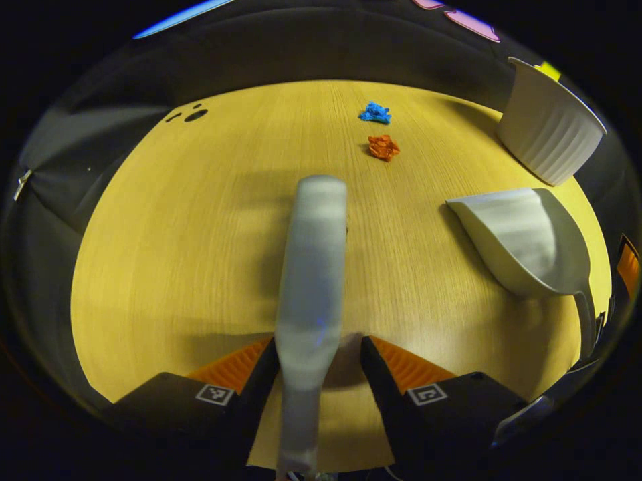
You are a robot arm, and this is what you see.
Input: How far from the camera would you say point (142, 314) is, in cm? Roughly is fine. Say it as you would aloud.
Output: Fifteen centimetres.
Input: How distant is point (150, 210) from point (245, 166), in cm? Roughly is fine. Say it as you would aloud.
Output: Fourteen centimetres.
Input: Find the depth of point (150, 210). In cm, please. Roughly is fine. Say it as you would aloud.
Output: Twenty-one centimetres.
